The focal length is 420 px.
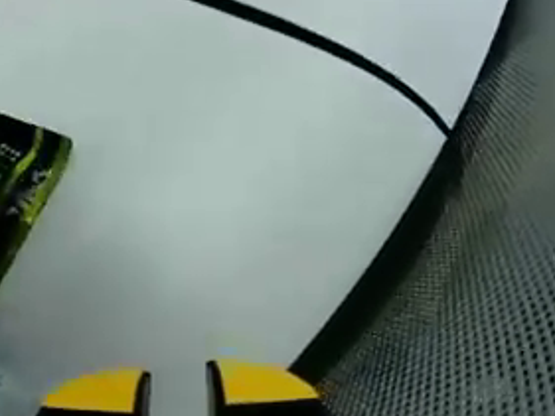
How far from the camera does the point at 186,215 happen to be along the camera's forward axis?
19.2cm

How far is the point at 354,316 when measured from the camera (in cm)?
17.6

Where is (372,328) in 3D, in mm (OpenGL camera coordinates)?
(43, -52, -175)

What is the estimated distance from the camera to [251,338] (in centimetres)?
17.1

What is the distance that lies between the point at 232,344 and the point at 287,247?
48 mm

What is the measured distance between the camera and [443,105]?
0.21 m

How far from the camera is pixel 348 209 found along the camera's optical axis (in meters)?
0.19

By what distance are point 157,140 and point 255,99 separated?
0.06 meters

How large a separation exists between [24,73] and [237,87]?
153 mm

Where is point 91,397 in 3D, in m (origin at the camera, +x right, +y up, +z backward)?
(-0.043, -0.048, -0.088)

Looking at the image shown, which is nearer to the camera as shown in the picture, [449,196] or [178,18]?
[449,196]

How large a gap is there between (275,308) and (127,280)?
69mm

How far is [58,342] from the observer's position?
171 millimetres

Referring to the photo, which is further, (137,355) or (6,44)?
(6,44)

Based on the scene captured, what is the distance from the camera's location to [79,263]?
185 millimetres

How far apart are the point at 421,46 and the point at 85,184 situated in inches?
8.03

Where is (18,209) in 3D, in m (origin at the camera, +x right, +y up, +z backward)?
(-0.138, -0.003, -0.194)

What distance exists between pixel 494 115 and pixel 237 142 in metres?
0.14

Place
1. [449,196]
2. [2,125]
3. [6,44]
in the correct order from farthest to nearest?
1. [6,44]
2. [2,125]
3. [449,196]

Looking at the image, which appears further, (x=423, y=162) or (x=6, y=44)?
(x=6, y=44)

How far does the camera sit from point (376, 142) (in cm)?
20.0

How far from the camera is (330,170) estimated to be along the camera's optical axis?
19.6 cm

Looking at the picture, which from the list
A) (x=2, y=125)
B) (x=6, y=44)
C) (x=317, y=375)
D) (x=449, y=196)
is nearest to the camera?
(x=317, y=375)
